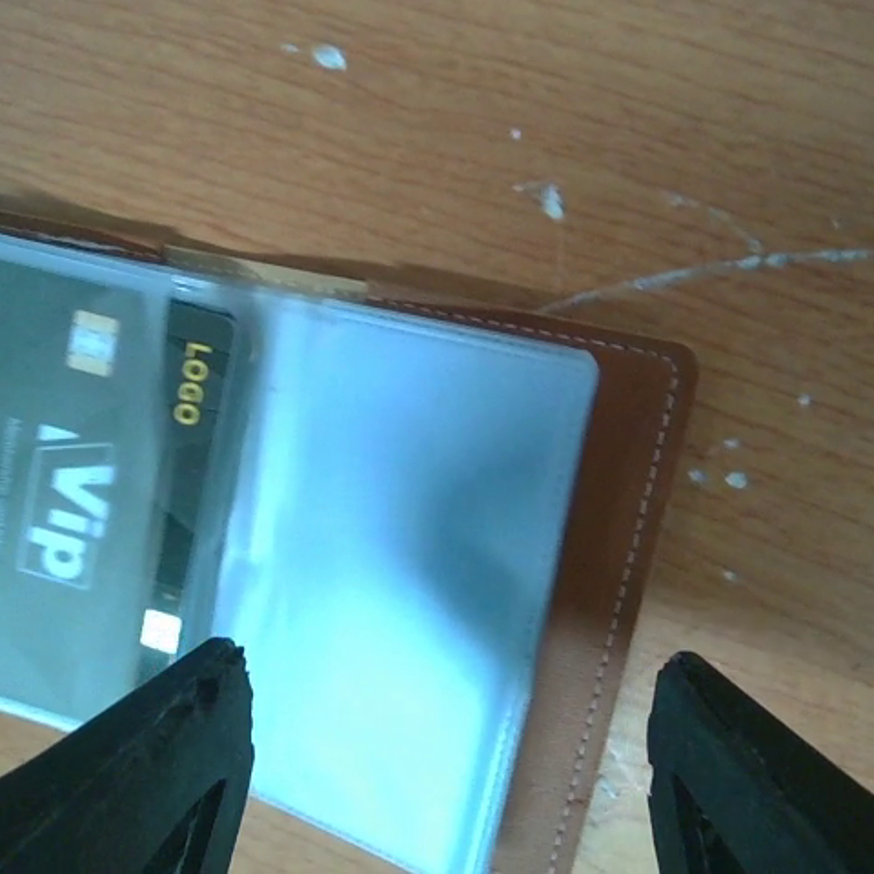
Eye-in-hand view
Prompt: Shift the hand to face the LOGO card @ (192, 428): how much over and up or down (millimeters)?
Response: 49 millimeters left, then 14 millimeters up

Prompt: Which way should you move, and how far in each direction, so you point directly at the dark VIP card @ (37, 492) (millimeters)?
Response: 81 millimeters left, then 0 millimeters up

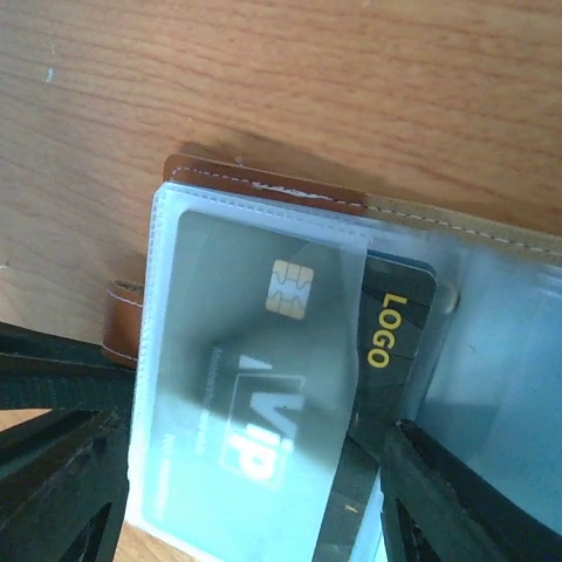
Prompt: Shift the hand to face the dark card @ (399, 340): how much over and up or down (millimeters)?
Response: 27 millimeters right, then 22 millimeters up

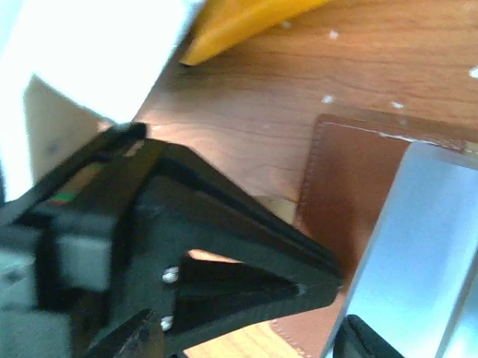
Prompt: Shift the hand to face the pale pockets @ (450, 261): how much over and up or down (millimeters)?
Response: 64 millimeters right, then 3 millimeters up

